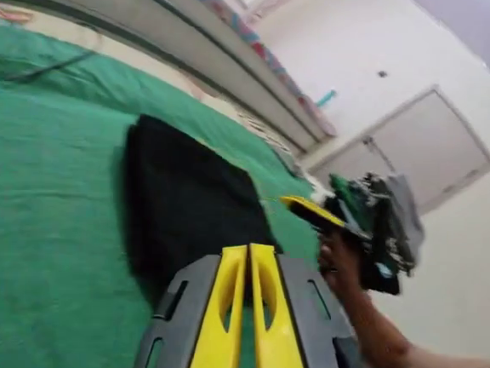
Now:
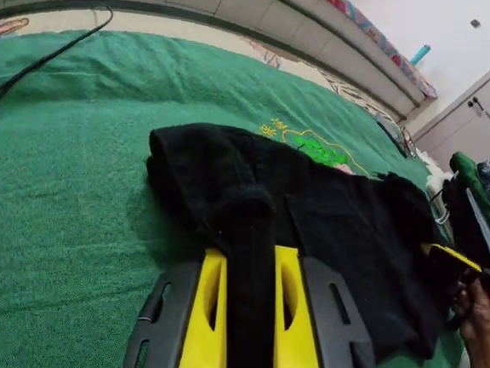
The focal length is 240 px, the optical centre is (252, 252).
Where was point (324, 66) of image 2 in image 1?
[240, 102]
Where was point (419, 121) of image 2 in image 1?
[318, 155]
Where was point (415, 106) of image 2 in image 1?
[316, 141]
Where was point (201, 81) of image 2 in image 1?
[154, 106]
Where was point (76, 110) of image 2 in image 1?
[83, 106]
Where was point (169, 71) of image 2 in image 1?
[136, 95]
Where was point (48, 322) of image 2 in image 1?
[82, 205]
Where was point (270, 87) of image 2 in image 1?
[196, 116]
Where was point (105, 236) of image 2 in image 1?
[112, 175]
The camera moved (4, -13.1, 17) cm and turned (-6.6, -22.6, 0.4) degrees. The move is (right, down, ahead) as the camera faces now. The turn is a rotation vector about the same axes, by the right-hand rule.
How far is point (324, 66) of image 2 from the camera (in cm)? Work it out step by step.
Match in image 1: (240, 102)
Lens distortion: too large to triangulate
Estimated depth ~ 118.9 cm
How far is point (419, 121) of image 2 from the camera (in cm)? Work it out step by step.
Match in image 1: (318, 155)
Lens distortion: too large to triangulate
Estimated depth ~ 184.4 cm
